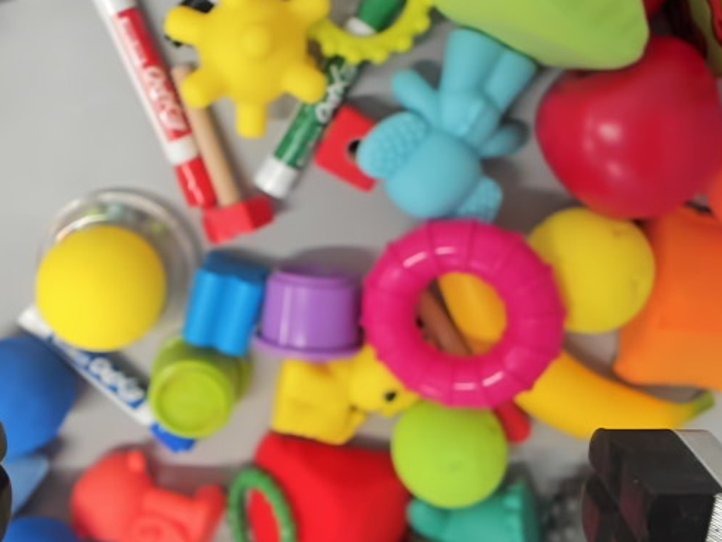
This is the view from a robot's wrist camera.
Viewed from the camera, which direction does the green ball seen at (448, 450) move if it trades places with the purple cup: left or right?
Left
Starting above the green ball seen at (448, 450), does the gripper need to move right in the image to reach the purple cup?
No
